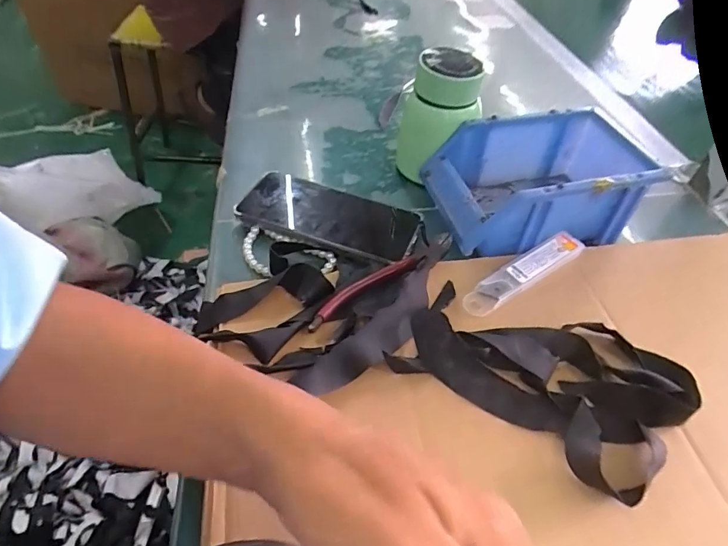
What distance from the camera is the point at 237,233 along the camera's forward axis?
426 mm

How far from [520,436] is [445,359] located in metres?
0.065

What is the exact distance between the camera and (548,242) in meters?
0.391

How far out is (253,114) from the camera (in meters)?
0.589

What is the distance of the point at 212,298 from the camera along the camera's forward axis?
35.7cm

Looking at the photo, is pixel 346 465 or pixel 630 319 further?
pixel 630 319

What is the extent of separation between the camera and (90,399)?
20.1cm

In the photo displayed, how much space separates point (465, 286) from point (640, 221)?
1.232 feet

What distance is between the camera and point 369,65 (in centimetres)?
77.3

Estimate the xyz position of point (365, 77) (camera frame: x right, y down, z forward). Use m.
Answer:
(0.002, -0.311, 0.723)

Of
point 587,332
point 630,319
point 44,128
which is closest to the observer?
point 587,332

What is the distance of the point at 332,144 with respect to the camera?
0.543m

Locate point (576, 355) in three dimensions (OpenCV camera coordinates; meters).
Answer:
(0.152, 0.059, 0.323)

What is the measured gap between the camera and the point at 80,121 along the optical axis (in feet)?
7.162

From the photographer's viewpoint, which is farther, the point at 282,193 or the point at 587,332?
the point at 282,193

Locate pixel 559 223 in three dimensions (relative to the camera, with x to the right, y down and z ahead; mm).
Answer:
(169, -43, 393)

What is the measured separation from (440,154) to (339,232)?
0.437 feet

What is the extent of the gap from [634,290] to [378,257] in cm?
21.8

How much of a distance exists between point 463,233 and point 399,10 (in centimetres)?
78.9

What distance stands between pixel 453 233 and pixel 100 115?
2.300 metres

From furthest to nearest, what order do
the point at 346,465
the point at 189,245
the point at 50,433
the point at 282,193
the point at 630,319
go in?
the point at 189,245 → the point at 282,193 → the point at 630,319 → the point at 50,433 → the point at 346,465

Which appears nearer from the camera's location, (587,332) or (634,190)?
(587,332)

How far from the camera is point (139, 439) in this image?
0.643 ft
